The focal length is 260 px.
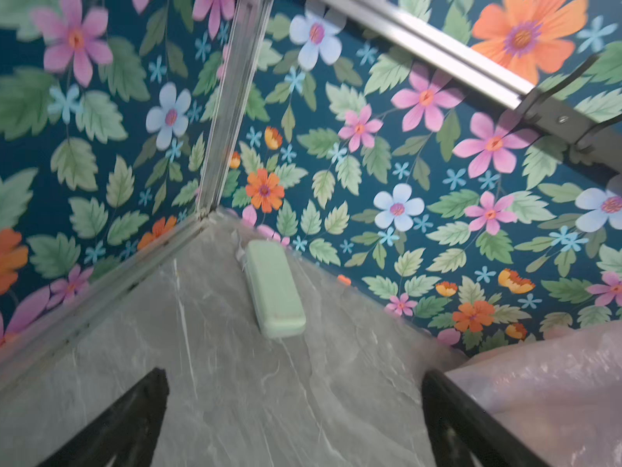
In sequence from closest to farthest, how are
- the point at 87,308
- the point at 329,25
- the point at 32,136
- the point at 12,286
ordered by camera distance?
the point at 32,136, the point at 12,286, the point at 87,308, the point at 329,25

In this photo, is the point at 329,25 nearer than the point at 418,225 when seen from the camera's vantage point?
Yes

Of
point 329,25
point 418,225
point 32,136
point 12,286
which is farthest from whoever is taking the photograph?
point 418,225

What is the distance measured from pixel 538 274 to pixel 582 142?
230 mm

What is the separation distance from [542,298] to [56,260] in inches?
30.36

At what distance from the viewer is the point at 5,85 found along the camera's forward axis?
7.41 inches

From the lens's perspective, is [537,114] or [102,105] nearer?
[102,105]

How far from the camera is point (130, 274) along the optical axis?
387 millimetres

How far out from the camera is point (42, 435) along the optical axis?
219 millimetres

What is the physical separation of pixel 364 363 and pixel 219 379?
0.234 meters

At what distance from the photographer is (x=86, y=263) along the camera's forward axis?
0.348 meters

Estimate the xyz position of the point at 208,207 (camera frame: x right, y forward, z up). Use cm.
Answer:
(-23.3, 57.4, 5.5)

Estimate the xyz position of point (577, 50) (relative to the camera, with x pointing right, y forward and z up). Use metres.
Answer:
(0.324, 0.341, 0.209)

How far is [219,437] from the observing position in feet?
0.912

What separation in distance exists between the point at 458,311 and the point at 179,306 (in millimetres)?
534

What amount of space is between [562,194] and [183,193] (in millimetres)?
646

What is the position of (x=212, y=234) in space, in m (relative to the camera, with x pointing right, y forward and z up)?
(-0.190, 0.488, -0.003)

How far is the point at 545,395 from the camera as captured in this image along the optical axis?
1.180 ft

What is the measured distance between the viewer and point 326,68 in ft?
1.390

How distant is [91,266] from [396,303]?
564mm

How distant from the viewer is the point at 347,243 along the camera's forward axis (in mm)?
553

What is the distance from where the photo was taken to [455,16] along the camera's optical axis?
352 millimetres

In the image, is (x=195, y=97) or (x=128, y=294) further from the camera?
(x=195, y=97)
